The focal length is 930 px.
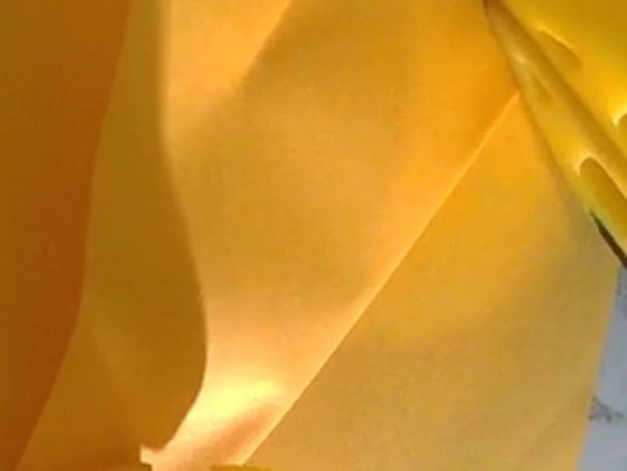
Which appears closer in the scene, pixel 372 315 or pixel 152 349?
pixel 152 349

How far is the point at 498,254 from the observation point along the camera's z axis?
0.12 metres

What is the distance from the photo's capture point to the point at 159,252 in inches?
3.38

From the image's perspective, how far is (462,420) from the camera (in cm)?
12.8

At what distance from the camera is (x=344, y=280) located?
4.08 inches

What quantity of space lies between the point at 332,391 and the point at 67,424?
35 mm

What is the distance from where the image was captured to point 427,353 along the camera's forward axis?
0.12m

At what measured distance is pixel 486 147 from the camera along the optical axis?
116 millimetres

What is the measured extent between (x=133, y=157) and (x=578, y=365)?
3.36 inches

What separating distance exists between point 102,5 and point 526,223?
0.225 feet

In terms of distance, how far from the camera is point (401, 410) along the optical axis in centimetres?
11.9

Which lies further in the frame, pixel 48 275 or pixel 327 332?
pixel 327 332

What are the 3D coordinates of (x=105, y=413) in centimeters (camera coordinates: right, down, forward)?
(-2.0, 1.7, 8.7)

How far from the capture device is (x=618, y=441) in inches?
6.22

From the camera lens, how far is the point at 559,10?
9.5 centimetres

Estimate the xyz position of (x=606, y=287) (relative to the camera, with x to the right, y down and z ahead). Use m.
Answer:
(0.042, 0.007, 0.142)

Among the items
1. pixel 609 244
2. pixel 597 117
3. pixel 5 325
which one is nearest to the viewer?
pixel 5 325

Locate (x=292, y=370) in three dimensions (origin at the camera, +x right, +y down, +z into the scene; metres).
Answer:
(-0.003, 0.015, 0.102)

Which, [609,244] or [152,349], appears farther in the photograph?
[609,244]

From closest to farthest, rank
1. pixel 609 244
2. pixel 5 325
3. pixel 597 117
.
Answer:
pixel 5 325, pixel 597 117, pixel 609 244

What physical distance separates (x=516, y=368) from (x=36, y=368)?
0.07m
